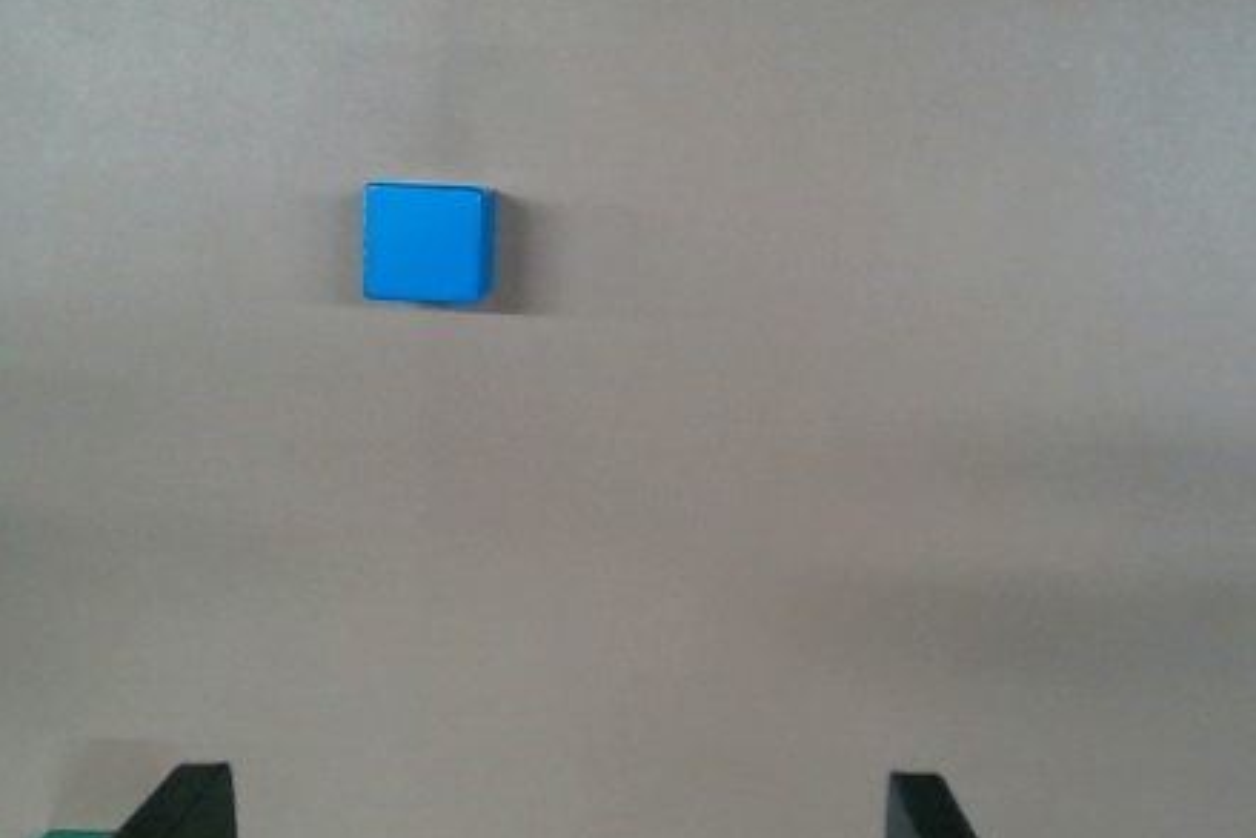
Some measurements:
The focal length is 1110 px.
To grasp the blue block at (430,233), what opening width is needed (centimetres)?
=> 5.3 cm
I want to know how far the blue block at (430,233) is from the camera. (Unit: centimetres)
=> 45.9 cm
